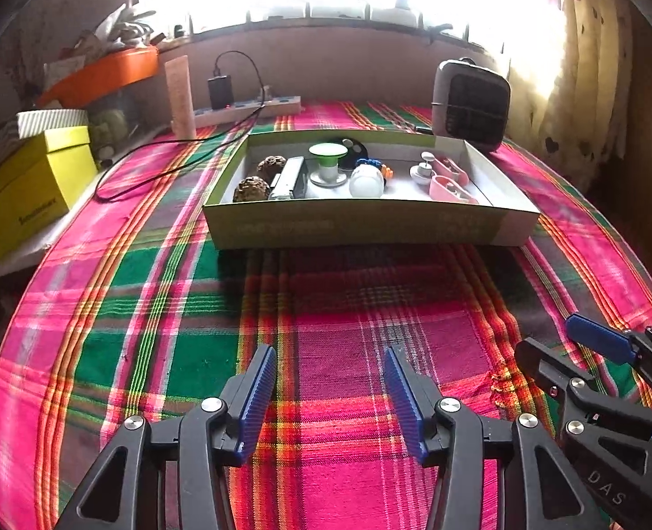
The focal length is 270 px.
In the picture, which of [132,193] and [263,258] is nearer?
[263,258]

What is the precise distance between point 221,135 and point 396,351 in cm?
40.9

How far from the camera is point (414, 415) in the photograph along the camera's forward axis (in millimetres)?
70

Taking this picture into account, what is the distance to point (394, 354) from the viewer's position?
10.3 centimetres

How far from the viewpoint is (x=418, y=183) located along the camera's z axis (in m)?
0.24

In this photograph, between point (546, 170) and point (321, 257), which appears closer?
point (321, 257)

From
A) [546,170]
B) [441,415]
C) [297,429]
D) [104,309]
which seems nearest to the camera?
[441,415]

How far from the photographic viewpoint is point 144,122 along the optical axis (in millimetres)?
464

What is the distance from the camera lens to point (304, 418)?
103mm

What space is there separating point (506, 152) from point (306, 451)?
0.51m

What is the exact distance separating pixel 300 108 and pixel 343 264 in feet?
1.31

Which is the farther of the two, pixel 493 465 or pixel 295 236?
pixel 295 236

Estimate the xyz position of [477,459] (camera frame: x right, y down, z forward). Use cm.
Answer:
(3.8, 4.7, 4.7)

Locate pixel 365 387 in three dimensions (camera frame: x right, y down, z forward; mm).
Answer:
(18, 55, 114)

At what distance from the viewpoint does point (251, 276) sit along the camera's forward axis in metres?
0.16

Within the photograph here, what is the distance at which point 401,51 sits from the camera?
500 millimetres

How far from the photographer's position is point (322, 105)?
508mm

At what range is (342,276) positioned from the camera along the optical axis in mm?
162

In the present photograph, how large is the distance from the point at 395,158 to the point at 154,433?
0.30 m

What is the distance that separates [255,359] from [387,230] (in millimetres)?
111

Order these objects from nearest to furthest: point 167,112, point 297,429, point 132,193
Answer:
point 297,429 < point 132,193 < point 167,112

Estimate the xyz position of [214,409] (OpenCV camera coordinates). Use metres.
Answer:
(-0.034, 0.043, 0.070)

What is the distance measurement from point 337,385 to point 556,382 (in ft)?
0.34
